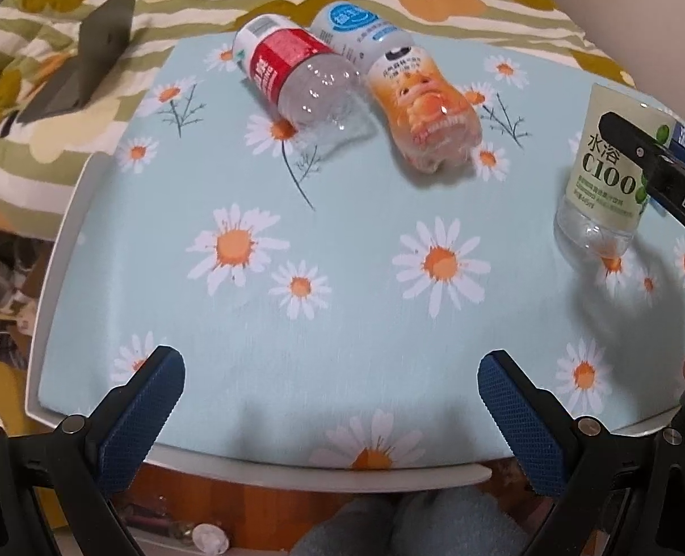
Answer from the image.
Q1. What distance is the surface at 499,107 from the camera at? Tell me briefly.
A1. In this image, the depth of the surface at 499,107 is roughly 26.8 centimetres.

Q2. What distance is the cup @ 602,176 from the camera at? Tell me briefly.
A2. In this image, the depth of the cup @ 602,176 is roughly 16.6 centimetres.

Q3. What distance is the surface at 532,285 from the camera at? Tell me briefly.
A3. In this image, the depth of the surface at 532,285 is roughly 21.3 centimetres.

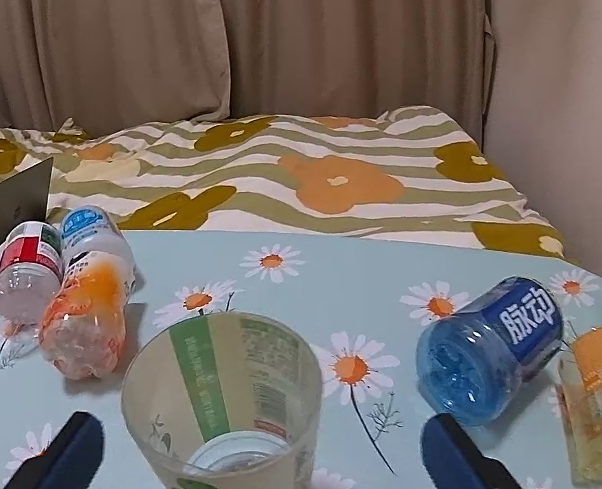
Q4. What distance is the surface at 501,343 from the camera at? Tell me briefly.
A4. In this image, the depth of the surface at 501,343 is roughly 17.8 centimetres.

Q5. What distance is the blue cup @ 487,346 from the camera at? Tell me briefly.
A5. In this image, the depth of the blue cup @ 487,346 is roughly 17.9 centimetres.

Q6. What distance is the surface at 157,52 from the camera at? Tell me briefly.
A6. In this image, the depth of the surface at 157,52 is roughly 132.1 centimetres.

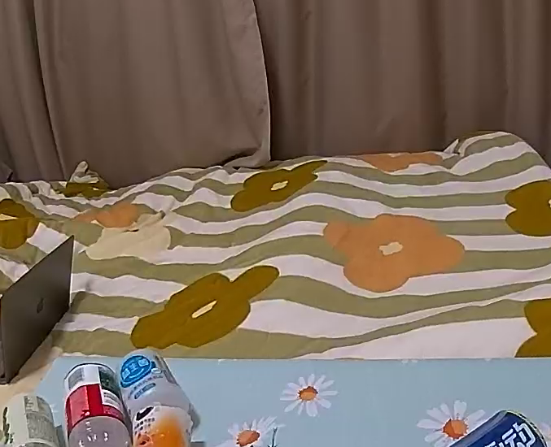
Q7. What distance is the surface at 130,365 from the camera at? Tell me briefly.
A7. In this image, the depth of the surface at 130,365 is roughly 47.5 centimetres.

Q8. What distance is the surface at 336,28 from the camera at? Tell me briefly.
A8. In this image, the depth of the surface at 336,28 is roughly 149.7 centimetres.

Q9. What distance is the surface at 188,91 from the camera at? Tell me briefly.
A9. In this image, the depth of the surface at 188,91 is roughly 160.9 centimetres.

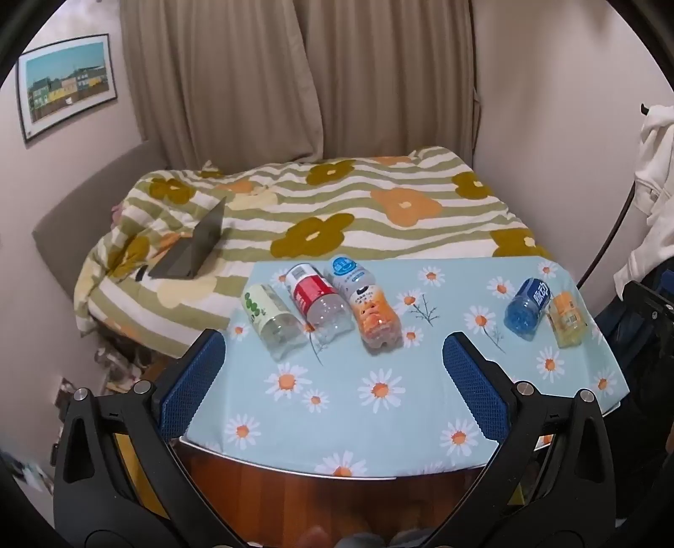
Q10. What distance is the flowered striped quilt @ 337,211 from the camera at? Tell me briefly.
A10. In this image, the depth of the flowered striped quilt @ 337,211 is roughly 98.3 centimetres.

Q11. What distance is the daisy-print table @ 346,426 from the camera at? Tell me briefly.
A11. In this image, the depth of the daisy-print table @ 346,426 is roughly 28.4 centimetres.

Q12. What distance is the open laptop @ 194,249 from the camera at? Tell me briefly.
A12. In this image, the depth of the open laptop @ 194,249 is roughly 76.1 centimetres.

